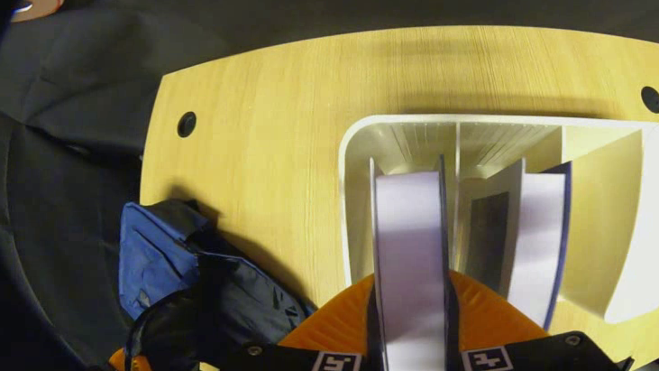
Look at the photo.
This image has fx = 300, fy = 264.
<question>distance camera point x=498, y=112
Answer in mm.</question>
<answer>Around 320 mm.</answer>
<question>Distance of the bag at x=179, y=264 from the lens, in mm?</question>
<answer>I'd say 382 mm.</answer>
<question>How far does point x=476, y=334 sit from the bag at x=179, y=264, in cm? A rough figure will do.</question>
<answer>About 42 cm, straight-line.</answer>
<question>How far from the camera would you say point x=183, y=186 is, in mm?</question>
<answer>483 mm from the camera.</answer>
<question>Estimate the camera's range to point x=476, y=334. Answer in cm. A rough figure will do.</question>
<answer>Roughly 8 cm from the viewpoint.</answer>
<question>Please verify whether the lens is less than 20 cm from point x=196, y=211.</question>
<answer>No.</answer>
